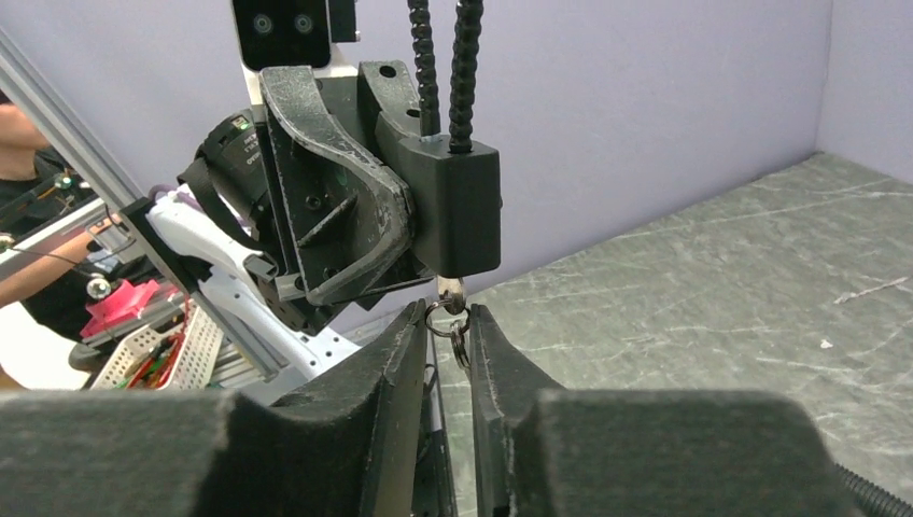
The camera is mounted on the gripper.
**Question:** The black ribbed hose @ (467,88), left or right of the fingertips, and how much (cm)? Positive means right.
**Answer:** 0.6

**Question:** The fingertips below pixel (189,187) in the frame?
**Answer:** yes

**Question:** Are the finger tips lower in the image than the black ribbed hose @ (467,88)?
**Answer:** yes

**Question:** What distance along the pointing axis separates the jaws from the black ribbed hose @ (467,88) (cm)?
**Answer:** 2.4

